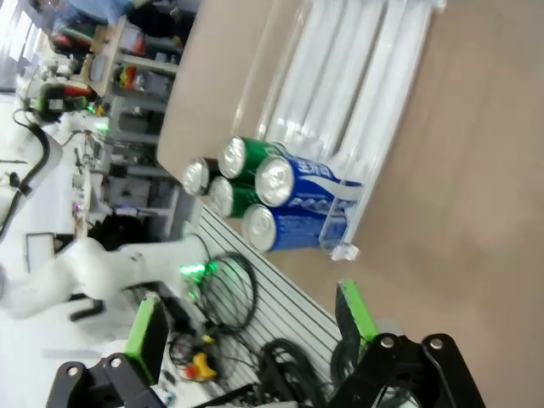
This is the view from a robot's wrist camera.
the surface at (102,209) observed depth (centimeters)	249
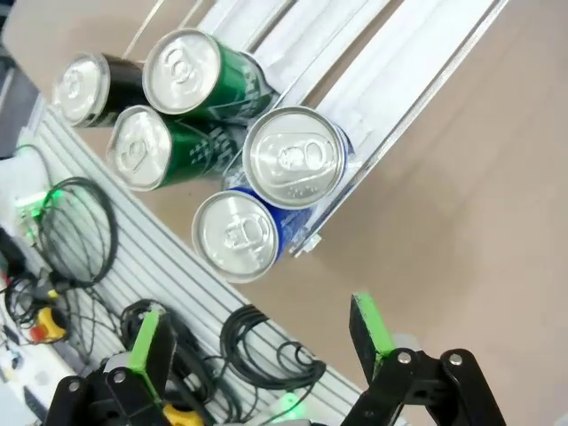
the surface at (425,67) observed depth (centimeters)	25
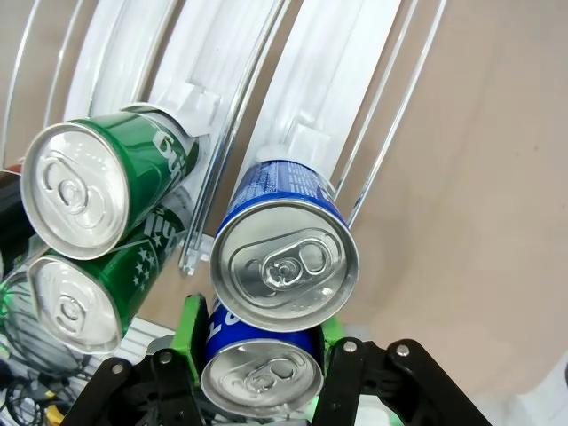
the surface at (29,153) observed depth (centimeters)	9
